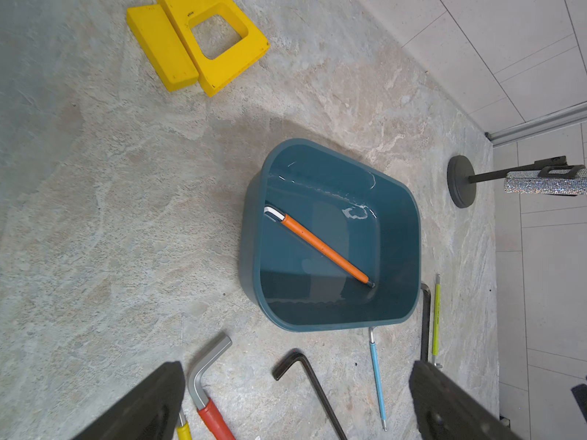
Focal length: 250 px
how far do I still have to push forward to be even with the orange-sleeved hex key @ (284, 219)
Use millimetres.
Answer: 181 mm in the pointing direction.
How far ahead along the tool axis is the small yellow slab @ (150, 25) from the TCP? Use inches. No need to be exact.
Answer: 8 in more.
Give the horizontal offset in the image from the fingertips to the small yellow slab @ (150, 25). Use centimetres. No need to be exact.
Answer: 12 cm left, approximately.
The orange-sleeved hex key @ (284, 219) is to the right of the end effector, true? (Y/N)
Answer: N
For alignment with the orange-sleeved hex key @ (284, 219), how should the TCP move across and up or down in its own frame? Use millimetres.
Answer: Shift 15 mm left and 22 mm down.
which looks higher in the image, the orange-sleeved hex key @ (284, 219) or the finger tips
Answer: In the image, the orange-sleeved hex key @ (284, 219) appears higher than the finger tips.
